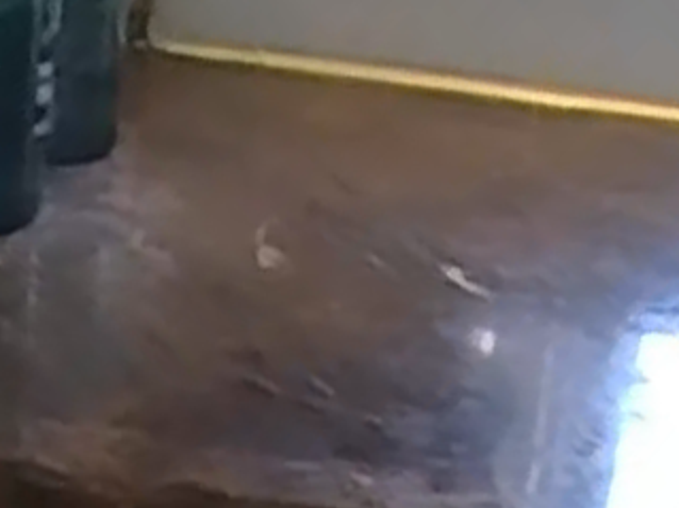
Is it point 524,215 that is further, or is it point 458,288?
point 524,215

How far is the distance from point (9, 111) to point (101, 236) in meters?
0.058

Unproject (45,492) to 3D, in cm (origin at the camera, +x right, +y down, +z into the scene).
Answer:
(-7.7, 6.3, 43.3)

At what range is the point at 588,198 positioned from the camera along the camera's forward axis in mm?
711

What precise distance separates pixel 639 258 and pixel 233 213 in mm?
164

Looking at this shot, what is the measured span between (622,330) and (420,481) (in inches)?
6.17

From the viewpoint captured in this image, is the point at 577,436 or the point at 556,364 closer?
the point at 577,436

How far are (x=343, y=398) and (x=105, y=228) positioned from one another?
0.160 metres

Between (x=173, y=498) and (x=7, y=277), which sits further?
(x=7, y=277)

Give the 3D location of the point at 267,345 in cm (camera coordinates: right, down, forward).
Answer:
(-2.3, 2.9, 52.4)

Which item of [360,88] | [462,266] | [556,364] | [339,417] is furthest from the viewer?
[360,88]

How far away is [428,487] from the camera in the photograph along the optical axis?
0.445 metres

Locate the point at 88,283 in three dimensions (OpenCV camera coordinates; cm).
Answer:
(-8.6, 1.0, 56.3)

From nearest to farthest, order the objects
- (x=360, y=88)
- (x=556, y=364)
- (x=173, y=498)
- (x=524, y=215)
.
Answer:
(x=173, y=498) → (x=556, y=364) → (x=524, y=215) → (x=360, y=88)

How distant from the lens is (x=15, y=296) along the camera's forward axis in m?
0.542

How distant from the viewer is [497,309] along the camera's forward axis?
578mm

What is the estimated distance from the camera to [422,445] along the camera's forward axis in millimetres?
469

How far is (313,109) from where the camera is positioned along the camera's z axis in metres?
0.798

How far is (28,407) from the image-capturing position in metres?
0.460

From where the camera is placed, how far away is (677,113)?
2.860 ft

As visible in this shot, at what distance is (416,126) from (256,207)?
0.529 feet

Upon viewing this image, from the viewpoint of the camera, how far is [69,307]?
538 mm

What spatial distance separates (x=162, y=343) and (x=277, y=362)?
0.123ft
